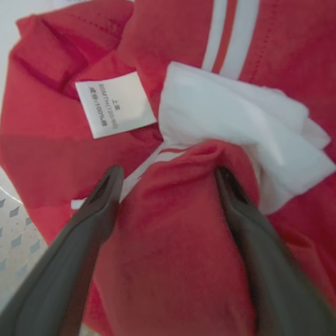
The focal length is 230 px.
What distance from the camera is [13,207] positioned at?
0.451 feet

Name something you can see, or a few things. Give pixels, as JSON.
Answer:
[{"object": "clothing", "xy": [45, 139]}]

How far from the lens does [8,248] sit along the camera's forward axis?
4.83 inches

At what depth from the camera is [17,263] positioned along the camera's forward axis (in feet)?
0.393

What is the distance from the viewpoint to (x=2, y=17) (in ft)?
0.365

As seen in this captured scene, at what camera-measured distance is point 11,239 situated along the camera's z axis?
0.415ft

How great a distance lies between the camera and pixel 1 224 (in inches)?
5.03

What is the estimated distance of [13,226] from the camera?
13.2cm
